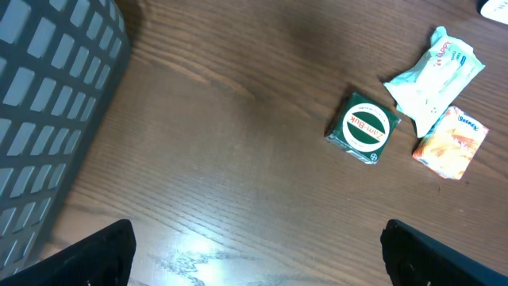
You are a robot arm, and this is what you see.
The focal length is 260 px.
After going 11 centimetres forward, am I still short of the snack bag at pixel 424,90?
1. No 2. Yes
2
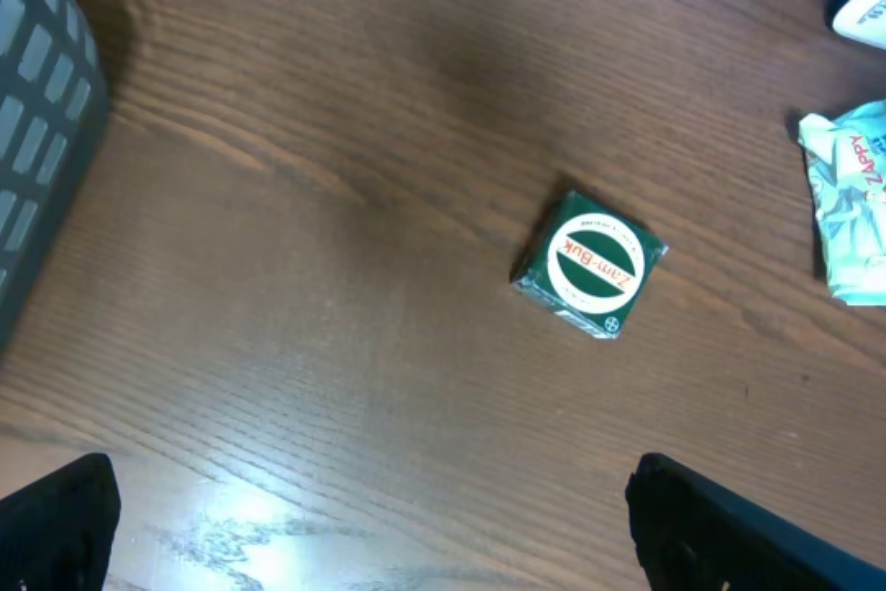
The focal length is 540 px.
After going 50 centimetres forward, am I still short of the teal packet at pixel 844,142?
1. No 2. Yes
1
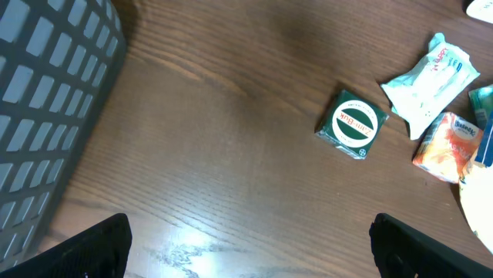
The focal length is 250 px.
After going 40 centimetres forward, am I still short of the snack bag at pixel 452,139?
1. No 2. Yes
1
